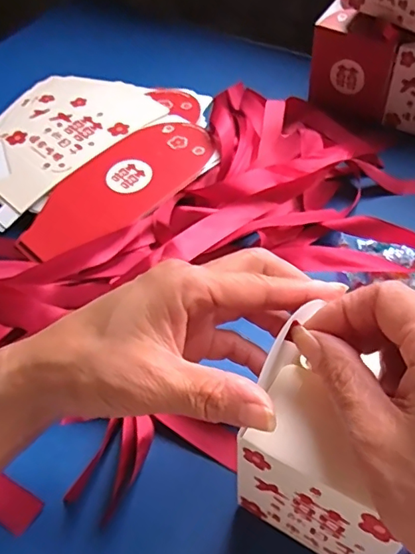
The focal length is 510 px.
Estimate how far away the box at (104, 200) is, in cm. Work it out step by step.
Endpoints: (24, 251), (206, 131)
True span ≈ 17.2 cm
Span in pixels = √((206 - 24)² + (251 - 131)²) = 218 px
Depth = focal length × true span / span in pixels = 510 × 17.2 / 218 = 40.2 cm
